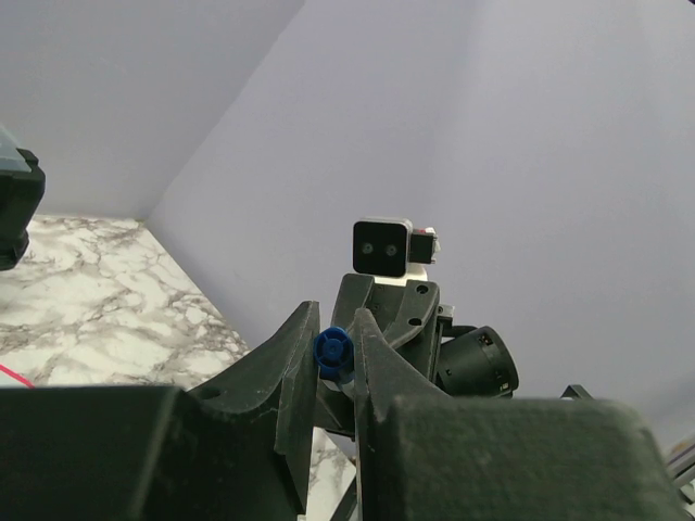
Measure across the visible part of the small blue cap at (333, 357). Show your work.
Physical size ≈ 1.6 cm
Opposite edges: (333, 327), (333, 380)
Apparent size = 380 - 327 = 53 px
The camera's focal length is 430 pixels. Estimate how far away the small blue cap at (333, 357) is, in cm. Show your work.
Distance = focal length × physical size / apparent size = 430 × 1.6 / 53 = 13.0 cm
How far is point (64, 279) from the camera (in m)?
0.663
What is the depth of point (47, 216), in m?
0.746
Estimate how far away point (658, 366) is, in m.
0.692
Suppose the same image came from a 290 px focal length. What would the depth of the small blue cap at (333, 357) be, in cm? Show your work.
Distance = focal length × physical size / apparent size = 290 × 1.6 / 53 = 8.8 cm
